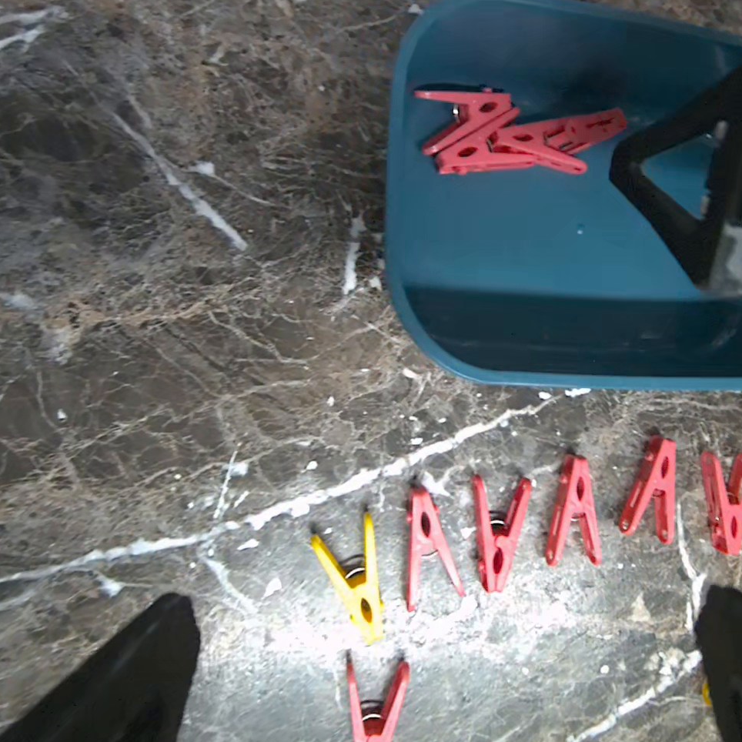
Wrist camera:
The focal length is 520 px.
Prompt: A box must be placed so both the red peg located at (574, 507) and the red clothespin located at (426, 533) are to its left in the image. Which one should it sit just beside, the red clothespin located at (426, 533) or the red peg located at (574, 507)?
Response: the red peg

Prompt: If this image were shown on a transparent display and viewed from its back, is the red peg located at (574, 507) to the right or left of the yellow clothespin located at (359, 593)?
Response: left

